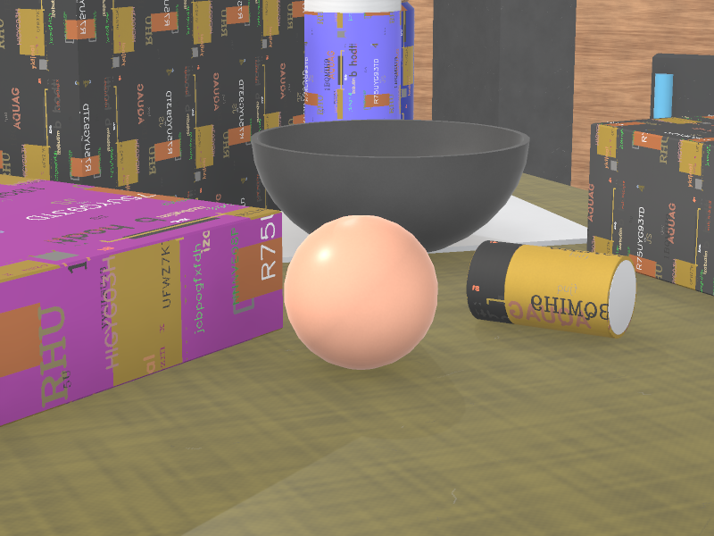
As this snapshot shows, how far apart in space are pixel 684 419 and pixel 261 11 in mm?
401

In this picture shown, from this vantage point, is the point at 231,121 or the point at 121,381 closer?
the point at 121,381

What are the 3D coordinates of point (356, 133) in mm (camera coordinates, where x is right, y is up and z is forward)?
(0, 72, 855)

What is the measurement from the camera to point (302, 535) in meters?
0.432

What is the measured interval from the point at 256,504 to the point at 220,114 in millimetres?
402

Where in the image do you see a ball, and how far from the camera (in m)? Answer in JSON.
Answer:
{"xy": [361, 292], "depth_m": 0.559}

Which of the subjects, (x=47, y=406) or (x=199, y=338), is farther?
(x=199, y=338)

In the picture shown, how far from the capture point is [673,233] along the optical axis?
721mm

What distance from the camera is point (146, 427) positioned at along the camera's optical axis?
20.59 inches

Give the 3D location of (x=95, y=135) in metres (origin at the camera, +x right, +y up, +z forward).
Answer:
(-0.122, 0.062, 0.742)

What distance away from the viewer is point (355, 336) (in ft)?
1.848

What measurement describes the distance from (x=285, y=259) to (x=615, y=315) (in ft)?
0.654

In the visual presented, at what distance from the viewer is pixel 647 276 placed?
0.741 m

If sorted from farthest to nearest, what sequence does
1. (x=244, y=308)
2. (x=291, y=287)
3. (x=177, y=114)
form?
(x=177, y=114) > (x=244, y=308) > (x=291, y=287)

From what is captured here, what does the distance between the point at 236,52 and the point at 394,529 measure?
443mm

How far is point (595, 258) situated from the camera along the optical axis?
2.059 feet

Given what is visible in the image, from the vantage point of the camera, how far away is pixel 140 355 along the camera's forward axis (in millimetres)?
575

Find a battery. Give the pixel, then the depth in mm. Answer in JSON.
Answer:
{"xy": [552, 288], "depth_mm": 628}

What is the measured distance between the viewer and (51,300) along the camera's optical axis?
0.534 metres
